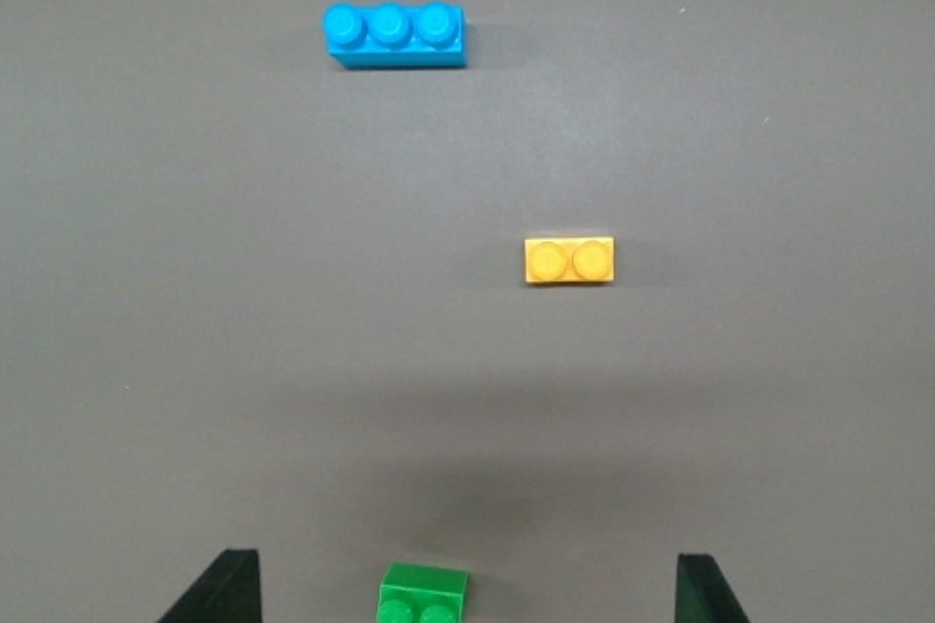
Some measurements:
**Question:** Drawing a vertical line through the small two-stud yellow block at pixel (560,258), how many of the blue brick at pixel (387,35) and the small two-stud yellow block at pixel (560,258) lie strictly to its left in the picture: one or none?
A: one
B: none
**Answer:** A

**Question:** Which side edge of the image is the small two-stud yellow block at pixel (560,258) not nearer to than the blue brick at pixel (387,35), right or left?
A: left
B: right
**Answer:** A

